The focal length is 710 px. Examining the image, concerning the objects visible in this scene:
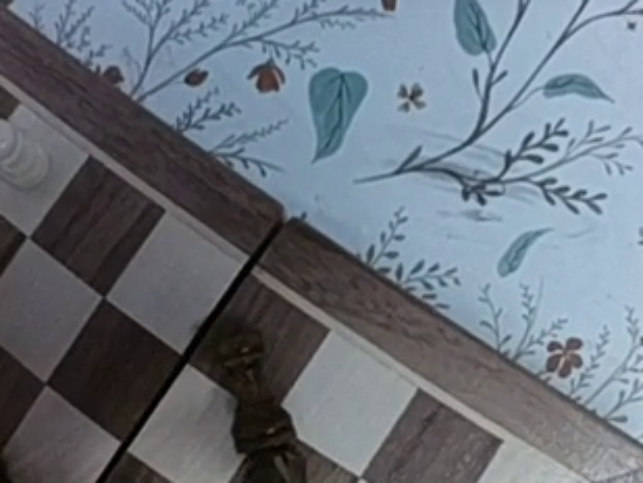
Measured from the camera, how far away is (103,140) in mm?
204

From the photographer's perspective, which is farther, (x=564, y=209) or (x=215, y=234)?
(x=564, y=209)

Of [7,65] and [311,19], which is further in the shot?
[311,19]

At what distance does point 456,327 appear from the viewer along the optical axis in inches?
7.91

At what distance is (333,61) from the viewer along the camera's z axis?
0.24m

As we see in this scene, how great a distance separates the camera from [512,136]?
238mm

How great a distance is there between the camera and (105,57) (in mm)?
235

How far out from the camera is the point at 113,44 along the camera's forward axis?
0.24 m

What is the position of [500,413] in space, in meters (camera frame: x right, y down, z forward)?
(0.051, 0.050, 0.198)

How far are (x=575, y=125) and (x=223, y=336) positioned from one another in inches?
5.60

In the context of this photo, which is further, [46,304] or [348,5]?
[348,5]

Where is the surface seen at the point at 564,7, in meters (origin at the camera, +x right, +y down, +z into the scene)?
(0.092, -0.088, 0.247)

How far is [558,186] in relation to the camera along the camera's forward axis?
0.773 ft

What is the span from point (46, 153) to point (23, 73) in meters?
0.03

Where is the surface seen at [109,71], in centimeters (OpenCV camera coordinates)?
(-7.4, -5.8, 23.4)

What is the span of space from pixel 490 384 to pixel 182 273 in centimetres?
9.3

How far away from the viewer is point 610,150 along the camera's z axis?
23.9 cm

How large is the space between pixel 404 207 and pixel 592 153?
72 millimetres

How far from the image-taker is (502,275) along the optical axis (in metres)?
0.23

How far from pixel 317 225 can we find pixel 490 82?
8.0cm

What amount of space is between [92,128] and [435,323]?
0.12 m

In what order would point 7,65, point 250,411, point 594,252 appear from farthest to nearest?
point 594,252, point 7,65, point 250,411

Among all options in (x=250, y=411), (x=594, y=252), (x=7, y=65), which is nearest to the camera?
(x=250, y=411)
